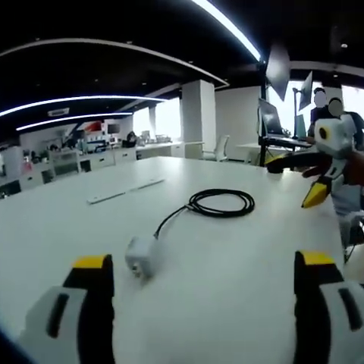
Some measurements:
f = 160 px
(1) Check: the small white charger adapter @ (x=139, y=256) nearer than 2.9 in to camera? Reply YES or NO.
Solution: NO
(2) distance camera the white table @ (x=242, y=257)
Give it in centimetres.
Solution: Maybe 20.2 cm.
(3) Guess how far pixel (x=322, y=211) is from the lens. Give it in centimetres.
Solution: Roughly 27.1 cm from the viewpoint.
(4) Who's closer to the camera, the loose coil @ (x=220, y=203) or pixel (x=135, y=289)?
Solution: That's pixel (x=135, y=289).
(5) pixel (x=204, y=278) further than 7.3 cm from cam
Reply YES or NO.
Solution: YES
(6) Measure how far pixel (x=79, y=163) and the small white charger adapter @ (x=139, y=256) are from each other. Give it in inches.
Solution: ~85.2 in
